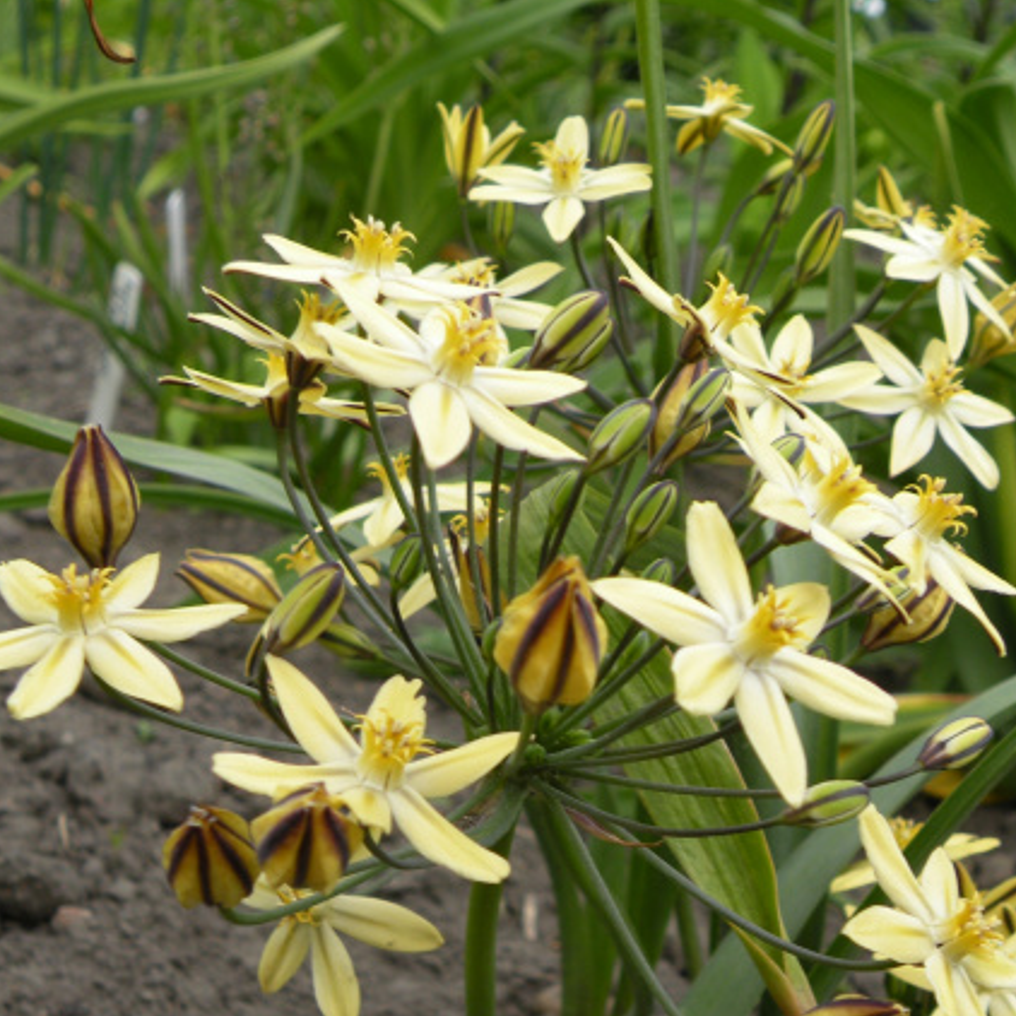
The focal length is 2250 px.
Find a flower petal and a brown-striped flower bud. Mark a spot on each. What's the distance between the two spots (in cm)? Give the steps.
Flower petal: pixel (774, 733), depth: about 32.8 cm
Brown-striped flower bud: pixel (552, 639), depth: about 31.4 cm
Difference in the image plane: about 3.5 cm
Depth difference = 32.8 - 31.4 = 1.4 cm
Total distance = sqrt(difference in the image plane^2 + depth difference^2) = sqrt(3.5^2 + 1.4^2) = 3.8 cm
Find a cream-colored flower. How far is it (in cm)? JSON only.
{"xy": [376, 766], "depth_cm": 32.9}
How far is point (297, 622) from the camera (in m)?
0.35
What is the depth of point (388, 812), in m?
0.32
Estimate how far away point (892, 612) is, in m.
0.37
